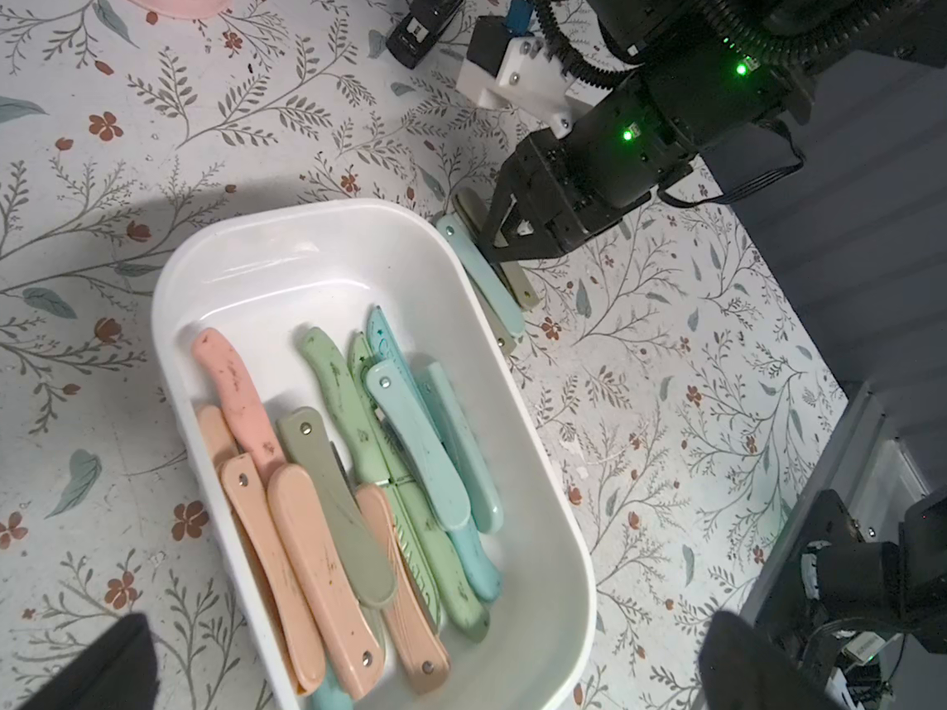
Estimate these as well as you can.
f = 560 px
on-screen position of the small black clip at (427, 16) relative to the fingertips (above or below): above
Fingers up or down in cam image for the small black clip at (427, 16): up
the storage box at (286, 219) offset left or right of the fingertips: left by 6.8 cm
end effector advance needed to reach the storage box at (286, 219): 20.4 cm
